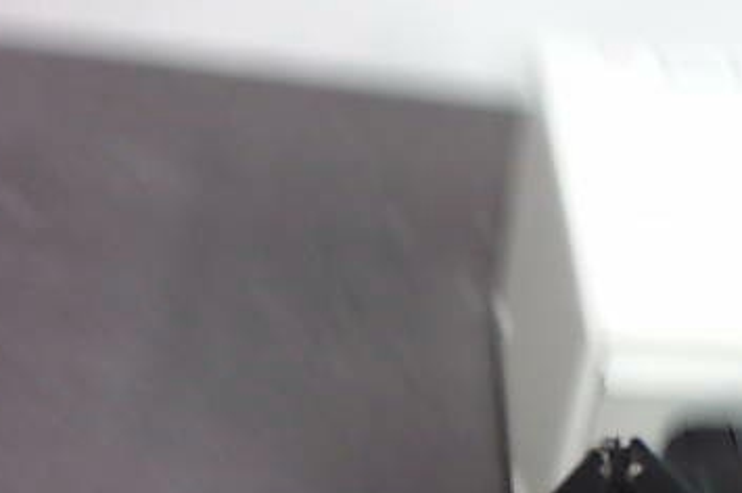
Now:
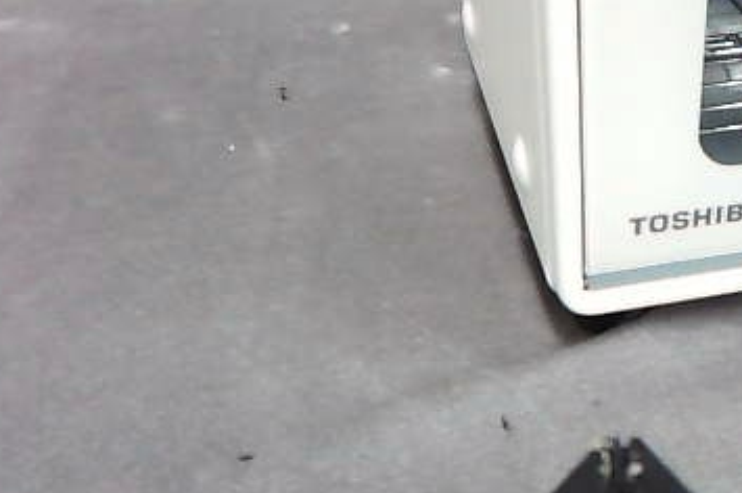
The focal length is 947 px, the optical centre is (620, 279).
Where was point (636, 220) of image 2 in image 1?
out of view
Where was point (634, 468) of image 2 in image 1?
on the gripper
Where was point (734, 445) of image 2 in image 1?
out of view
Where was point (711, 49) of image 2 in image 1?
hidden
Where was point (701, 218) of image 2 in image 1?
out of view
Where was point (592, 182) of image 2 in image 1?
out of view
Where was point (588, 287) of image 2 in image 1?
out of view
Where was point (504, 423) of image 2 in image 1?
out of view
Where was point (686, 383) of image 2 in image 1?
out of view
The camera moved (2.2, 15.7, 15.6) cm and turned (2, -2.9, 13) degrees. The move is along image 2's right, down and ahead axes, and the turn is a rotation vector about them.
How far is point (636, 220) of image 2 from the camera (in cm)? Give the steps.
Match in image 1: out of view, so can't triangulate
Depth by eye: about 26.7 cm
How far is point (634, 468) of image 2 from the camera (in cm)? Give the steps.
Match in image 1: it moves with the camera, so can't triangulate
Depth by eye: about 11.8 cm
